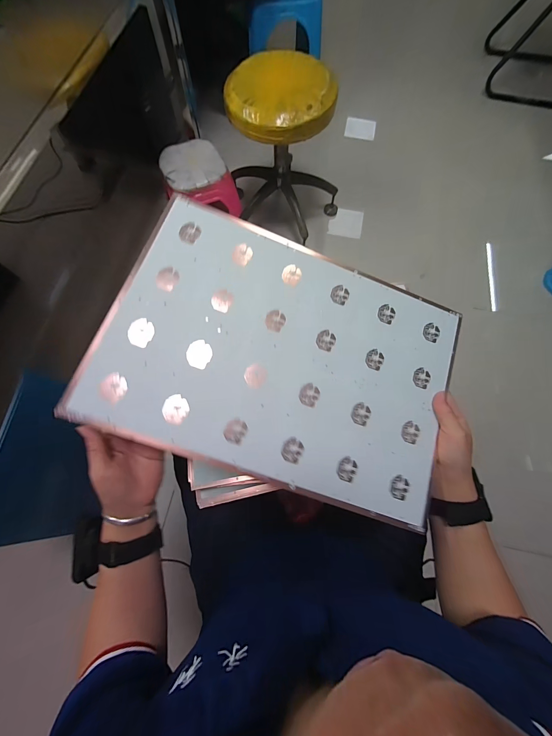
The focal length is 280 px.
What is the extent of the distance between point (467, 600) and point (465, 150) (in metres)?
2.07

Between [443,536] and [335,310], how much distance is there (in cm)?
31.5

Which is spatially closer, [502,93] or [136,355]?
[136,355]

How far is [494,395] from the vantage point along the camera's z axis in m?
1.90

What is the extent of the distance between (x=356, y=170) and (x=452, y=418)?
77.51 inches

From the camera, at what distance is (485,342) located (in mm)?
1828

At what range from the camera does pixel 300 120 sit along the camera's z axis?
29.81 inches

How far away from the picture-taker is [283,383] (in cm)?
34.0

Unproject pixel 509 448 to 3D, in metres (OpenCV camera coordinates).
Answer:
(1.503, 0.521, 1.829)

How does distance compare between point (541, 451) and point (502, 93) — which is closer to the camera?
point (502, 93)

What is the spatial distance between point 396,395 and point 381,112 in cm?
197.9

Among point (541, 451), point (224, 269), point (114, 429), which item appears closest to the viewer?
point (114, 429)

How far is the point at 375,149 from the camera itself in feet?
5.57

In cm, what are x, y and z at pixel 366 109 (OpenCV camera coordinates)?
(51.8, -147.6, 162.1)

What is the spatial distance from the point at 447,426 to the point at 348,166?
1.99 meters

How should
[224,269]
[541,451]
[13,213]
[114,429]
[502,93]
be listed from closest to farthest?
1. [114,429]
2. [224,269]
3. [13,213]
4. [502,93]
5. [541,451]

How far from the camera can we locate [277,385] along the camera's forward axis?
0.34 meters

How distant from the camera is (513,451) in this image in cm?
181.7

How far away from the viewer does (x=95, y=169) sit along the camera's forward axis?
1.28m

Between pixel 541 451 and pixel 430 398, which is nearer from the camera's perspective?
pixel 430 398

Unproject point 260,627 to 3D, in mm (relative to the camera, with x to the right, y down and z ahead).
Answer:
(-14, 239, 262)

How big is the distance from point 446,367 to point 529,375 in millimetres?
1754

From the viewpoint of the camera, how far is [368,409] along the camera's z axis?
1.157ft
